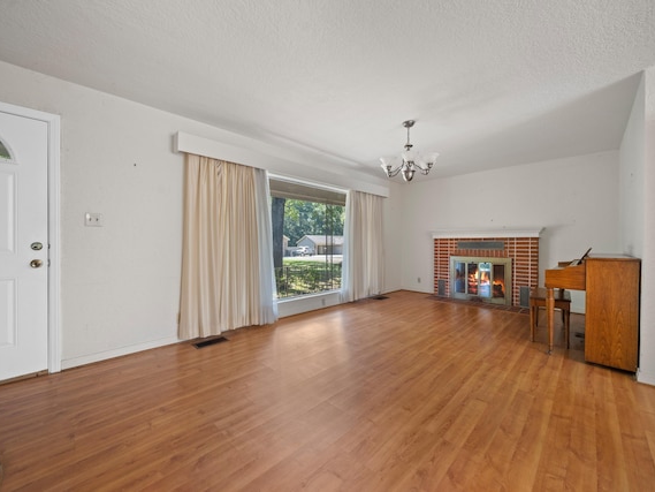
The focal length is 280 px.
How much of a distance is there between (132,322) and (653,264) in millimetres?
4487

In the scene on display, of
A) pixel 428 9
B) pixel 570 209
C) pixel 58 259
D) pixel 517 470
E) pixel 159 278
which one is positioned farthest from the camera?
pixel 570 209

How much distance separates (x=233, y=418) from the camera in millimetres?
1775

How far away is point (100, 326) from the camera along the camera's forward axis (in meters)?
2.63

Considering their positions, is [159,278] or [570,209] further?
[570,209]

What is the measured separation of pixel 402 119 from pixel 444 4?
58.4 inches

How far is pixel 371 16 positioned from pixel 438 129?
1.91m

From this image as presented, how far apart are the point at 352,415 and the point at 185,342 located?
214 centimetres

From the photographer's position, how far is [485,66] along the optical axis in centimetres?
210

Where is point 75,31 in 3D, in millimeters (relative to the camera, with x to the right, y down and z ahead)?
(-1632, -1390, 1884)

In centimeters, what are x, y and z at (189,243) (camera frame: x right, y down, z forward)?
(-149, -2, 310)

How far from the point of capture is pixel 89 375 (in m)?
2.37

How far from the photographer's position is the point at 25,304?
7.61ft

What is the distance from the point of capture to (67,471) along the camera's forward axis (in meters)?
1.39

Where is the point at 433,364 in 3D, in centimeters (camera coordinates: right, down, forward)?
(95, 106, 249)

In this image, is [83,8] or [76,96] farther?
[76,96]

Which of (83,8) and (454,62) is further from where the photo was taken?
(454,62)

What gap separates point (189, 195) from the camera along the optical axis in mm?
3086

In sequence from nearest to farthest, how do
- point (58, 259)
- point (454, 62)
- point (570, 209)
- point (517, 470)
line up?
point (517, 470), point (454, 62), point (58, 259), point (570, 209)

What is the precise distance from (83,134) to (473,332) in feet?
14.7

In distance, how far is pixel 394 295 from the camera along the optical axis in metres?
5.65

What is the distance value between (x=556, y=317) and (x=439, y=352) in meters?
2.42

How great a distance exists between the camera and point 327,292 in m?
4.83
